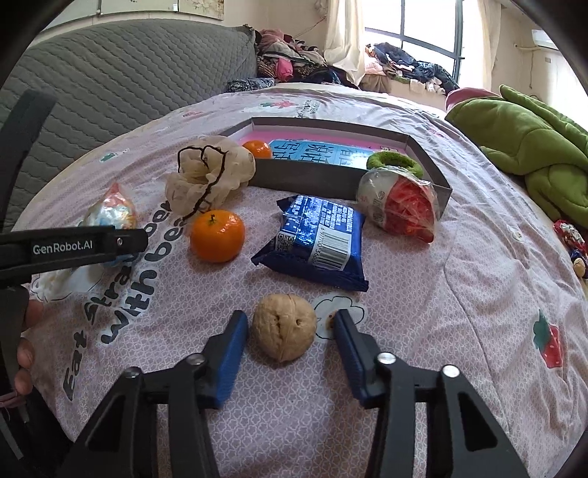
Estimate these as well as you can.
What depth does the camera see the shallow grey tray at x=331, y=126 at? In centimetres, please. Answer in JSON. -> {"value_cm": 35.2}
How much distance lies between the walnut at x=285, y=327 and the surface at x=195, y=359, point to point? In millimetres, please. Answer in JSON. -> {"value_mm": 42}
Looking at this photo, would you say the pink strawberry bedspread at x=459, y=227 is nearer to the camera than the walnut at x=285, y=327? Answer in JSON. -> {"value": false}
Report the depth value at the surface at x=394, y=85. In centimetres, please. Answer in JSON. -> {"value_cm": 187.3}
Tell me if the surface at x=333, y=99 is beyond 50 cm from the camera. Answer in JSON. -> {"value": true}
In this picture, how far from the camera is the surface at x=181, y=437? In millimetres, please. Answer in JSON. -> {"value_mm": 40}
